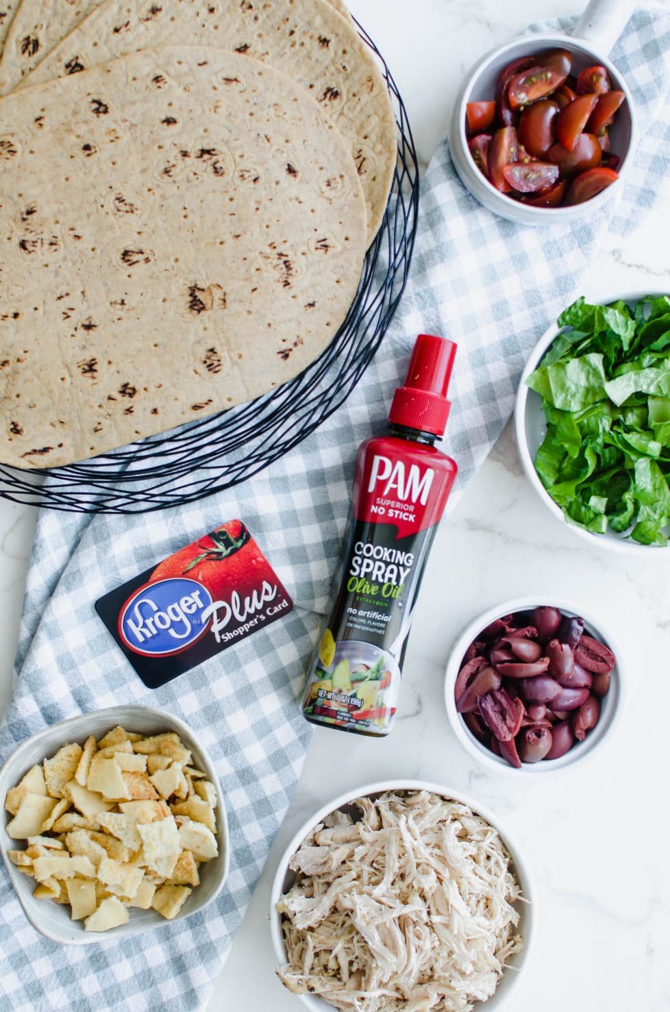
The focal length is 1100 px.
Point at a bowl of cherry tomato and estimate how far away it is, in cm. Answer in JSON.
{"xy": [542, 131], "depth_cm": 52.0}
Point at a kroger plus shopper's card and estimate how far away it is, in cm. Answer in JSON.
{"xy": [194, 603], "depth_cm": 55.9}
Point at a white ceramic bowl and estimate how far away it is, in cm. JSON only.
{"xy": [486, 93], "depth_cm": 53.0}
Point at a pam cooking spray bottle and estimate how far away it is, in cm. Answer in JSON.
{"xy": [383, 553], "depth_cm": 53.1}
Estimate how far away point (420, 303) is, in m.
0.552
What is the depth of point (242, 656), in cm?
56.7
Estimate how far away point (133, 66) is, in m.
0.486
